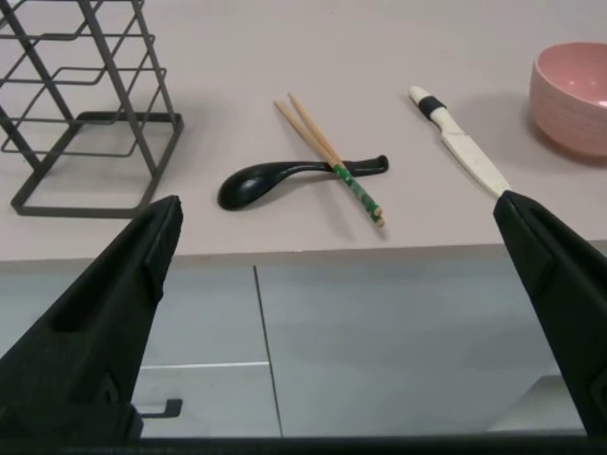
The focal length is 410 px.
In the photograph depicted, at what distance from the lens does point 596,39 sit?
2.079ft

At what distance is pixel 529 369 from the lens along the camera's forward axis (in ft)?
1.83

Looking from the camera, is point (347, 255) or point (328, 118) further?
point (328, 118)

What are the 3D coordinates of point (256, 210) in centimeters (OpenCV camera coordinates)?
(-4.2, -1.5, 36.7)

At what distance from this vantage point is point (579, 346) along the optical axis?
0.09 meters

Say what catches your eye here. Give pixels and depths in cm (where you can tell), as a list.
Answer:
- black spoon (276,180): 36.7 cm
- white knife (460,139): 42.7 cm
- dark wire dish rack (75,87)

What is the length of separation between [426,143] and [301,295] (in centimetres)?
20.6

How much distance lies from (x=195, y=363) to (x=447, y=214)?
1.115ft

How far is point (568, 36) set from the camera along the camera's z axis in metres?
0.65

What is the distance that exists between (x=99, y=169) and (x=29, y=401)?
386 mm

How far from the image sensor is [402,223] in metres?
0.35

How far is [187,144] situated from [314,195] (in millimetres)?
154

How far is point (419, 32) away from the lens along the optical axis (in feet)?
2.13

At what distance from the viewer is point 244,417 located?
2.105ft

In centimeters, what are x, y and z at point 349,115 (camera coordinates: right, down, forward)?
(5.2, -12.7, 47.6)

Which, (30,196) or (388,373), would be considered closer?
(30,196)

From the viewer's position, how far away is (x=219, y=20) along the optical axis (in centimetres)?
68.0

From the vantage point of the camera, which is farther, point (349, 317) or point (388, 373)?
point (388, 373)
